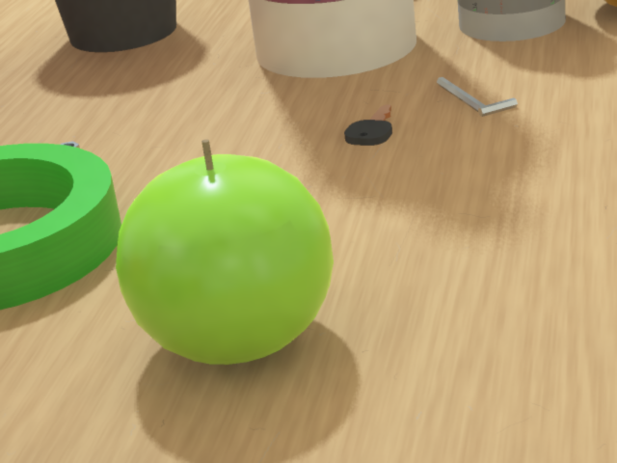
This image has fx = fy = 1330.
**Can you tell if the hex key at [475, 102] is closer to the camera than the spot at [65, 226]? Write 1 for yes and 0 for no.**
0

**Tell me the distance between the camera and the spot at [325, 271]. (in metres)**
0.442

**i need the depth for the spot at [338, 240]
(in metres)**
0.529

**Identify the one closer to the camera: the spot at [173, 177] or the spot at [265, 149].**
spot at [173, 177]

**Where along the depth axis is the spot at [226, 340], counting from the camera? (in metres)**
0.429

